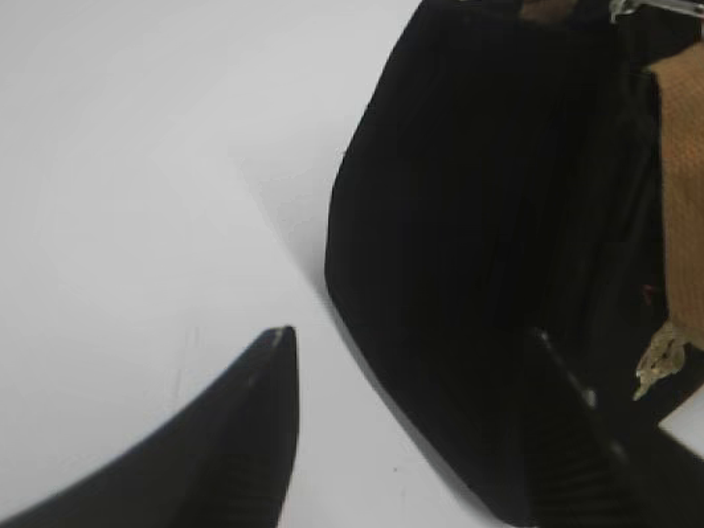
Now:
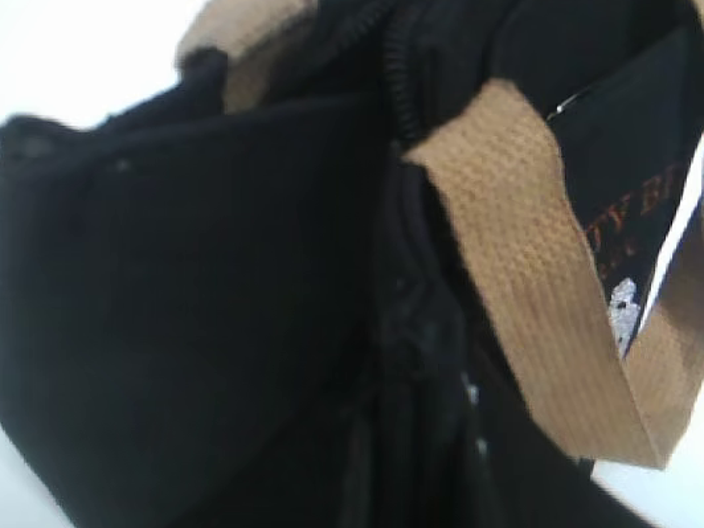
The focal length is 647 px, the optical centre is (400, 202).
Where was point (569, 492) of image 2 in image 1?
on the gripper
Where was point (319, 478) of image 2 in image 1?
on the gripper
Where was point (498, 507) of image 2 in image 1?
on the gripper
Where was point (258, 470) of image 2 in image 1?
on the gripper
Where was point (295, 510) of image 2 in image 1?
on the gripper
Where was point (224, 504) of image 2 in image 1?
on the gripper
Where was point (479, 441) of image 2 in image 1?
on the gripper
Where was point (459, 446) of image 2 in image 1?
on the gripper
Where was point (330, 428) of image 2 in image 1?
on the gripper
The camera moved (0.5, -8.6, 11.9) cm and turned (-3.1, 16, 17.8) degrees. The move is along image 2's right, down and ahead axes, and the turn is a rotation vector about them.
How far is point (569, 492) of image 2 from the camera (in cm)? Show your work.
Match in image 1: it moves with the camera, so can't triangulate
Depth ~ 7.0 cm
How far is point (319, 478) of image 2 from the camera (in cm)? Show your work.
Match in image 1: it moves with the camera, so can't triangulate
Depth ~ 7.1 cm
